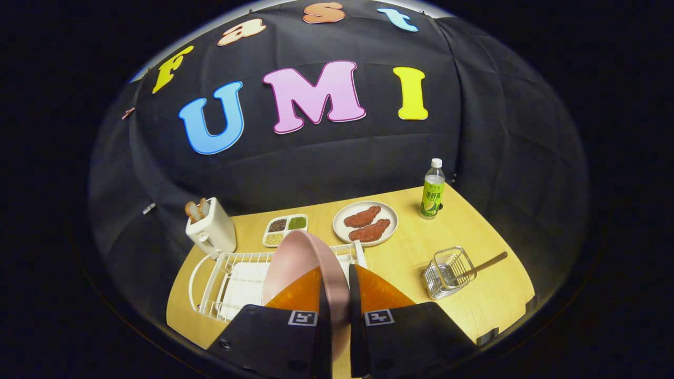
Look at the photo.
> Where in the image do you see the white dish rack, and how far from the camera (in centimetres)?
(221, 279), 35 cm
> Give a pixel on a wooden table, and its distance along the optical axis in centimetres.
(400, 263), 38 cm
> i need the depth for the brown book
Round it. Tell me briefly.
I can't find the brown book in this picture.
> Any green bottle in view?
yes
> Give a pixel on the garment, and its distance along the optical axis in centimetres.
This photo doesn't show any garment.
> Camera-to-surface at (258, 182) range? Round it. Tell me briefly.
Depth: 63 cm.
